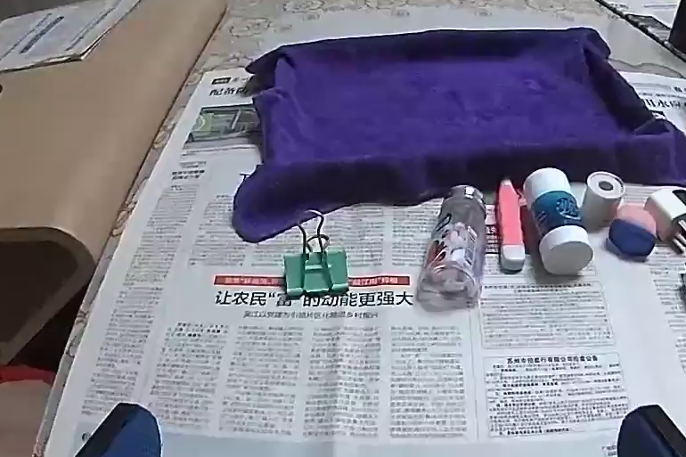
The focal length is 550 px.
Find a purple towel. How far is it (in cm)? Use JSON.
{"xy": [406, 118], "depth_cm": 48.5}
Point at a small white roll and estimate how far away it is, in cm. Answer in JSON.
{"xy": [604, 194], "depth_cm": 37.8}
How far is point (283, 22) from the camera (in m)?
0.658
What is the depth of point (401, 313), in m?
0.346
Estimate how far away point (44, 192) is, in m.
0.371
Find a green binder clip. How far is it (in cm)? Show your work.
Location: (317, 271)
Edges: (285, 257), (338, 250)
Apparent size = √((338 − 285)² + (257 − 250)²) = 53 px
True size ≈ 3.7 cm
Distance = focal length × true size / apparent size = 550 × 3.7 / 53 = 38.4 cm
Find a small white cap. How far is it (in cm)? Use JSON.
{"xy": [565, 250], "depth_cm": 34.8}
